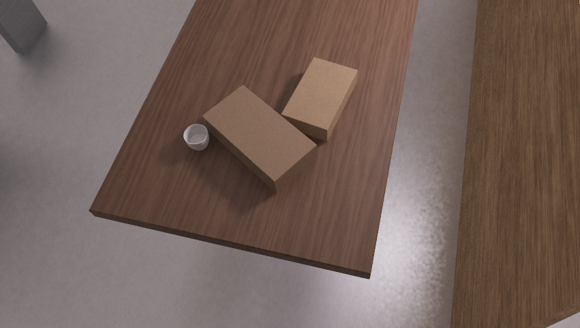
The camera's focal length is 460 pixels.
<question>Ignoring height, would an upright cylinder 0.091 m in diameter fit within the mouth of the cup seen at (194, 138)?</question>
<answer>No</answer>
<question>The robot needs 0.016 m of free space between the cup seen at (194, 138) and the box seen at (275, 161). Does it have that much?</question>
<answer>No</answer>
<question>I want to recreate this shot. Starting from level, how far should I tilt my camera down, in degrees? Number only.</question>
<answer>60</answer>
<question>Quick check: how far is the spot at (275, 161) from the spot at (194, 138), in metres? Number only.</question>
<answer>0.187</answer>
